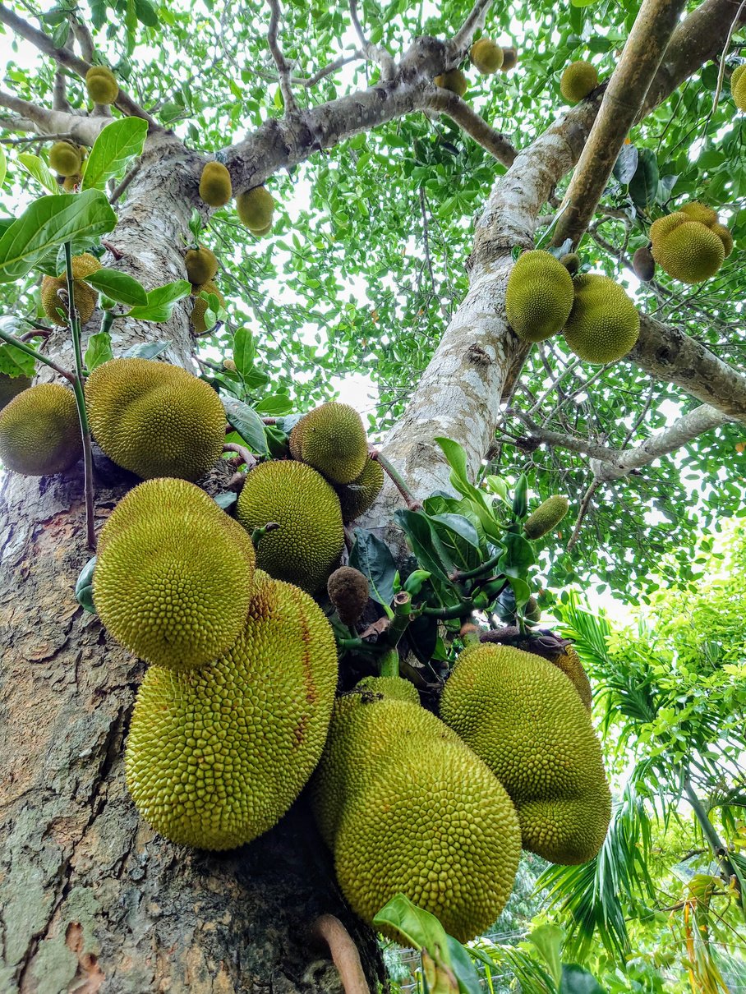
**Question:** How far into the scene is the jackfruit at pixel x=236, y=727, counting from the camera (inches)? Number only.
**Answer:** 38.0

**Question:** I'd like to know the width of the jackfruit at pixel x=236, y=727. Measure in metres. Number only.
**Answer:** 0.264

